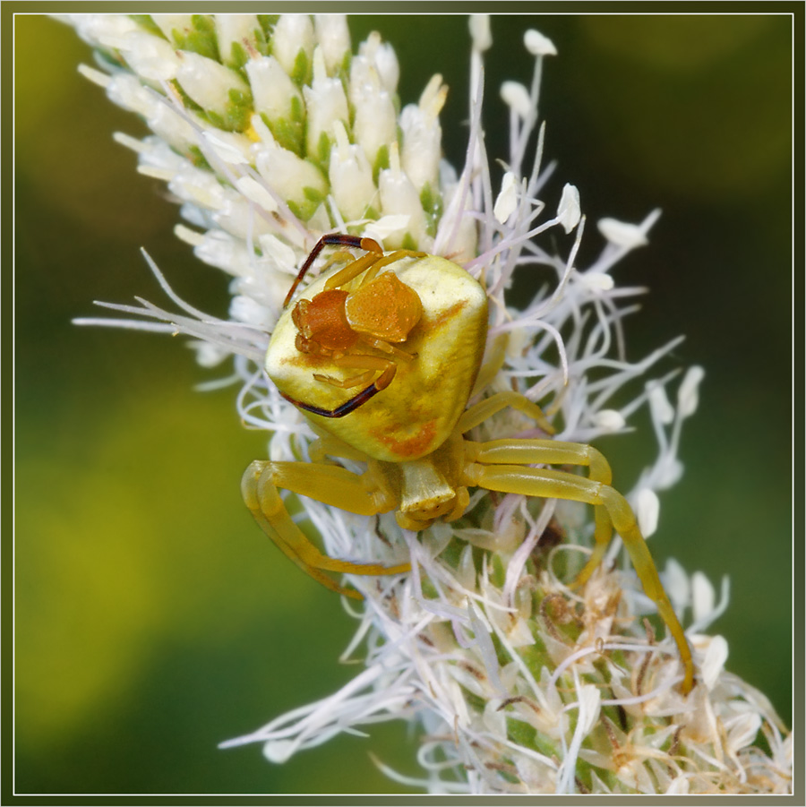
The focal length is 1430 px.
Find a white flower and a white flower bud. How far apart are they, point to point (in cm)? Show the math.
White flower: at (562, 347), depth ≈ 4.6 cm
White flower bud: at (424, 135), depth ≈ 4.7 cm
Gap in the image plane ≈ 0.8 cm
Depth gap = 4.7 - 4.6 = 0.1 cm
Distance = √(gap in the image plane² + depth gap²) = √(0.8² + 0.1²) = 0.8 cm
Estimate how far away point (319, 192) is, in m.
0.047
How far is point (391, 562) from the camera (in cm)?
4.9
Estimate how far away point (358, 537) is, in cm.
5.0
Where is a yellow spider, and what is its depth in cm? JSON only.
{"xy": [414, 416], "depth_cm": 4.5}
